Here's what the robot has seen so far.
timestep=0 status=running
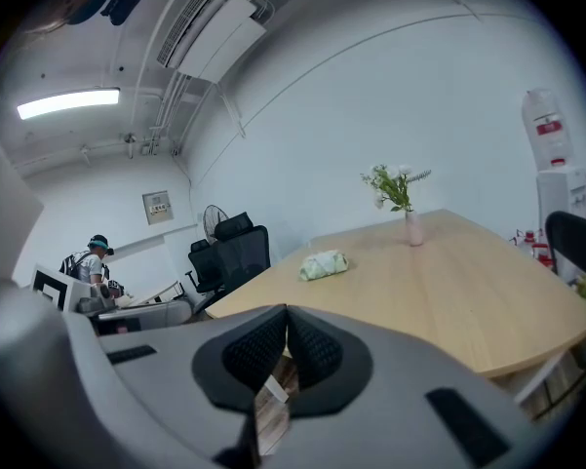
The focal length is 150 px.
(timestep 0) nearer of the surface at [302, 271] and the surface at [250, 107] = the surface at [302, 271]
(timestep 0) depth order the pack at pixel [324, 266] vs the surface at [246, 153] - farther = the surface at [246, 153]
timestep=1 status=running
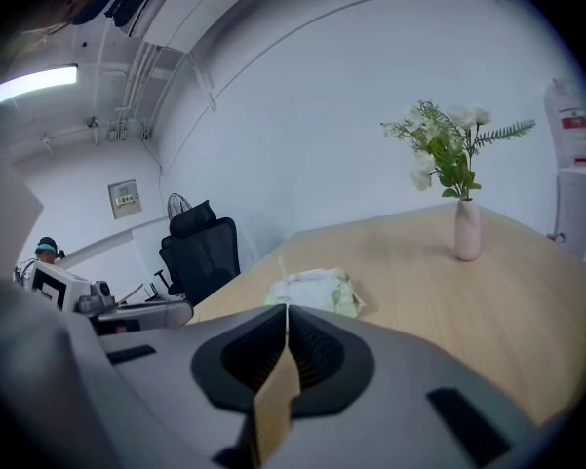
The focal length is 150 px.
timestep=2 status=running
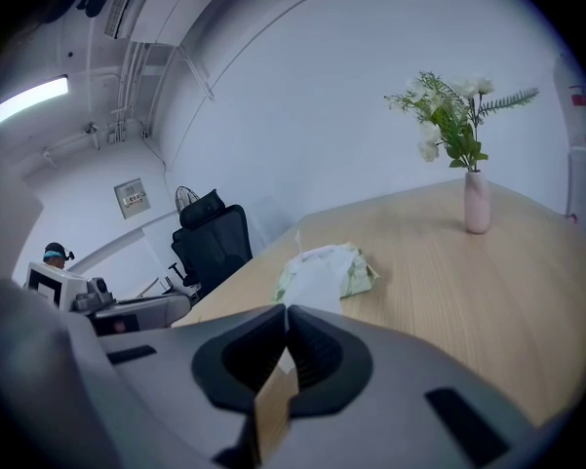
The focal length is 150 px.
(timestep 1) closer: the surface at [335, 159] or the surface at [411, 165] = the surface at [411, 165]
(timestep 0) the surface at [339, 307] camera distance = 31cm
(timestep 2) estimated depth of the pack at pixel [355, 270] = 21cm
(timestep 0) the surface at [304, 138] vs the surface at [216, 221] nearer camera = the surface at [304, 138]
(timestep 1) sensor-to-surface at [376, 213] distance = 73cm
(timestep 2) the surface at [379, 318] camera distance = 17cm
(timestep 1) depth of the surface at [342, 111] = 63cm
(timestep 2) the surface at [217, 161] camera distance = 123cm
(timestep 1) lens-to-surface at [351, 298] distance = 21cm
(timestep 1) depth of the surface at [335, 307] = 20cm
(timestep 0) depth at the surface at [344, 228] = 112cm
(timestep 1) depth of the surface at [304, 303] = 21cm
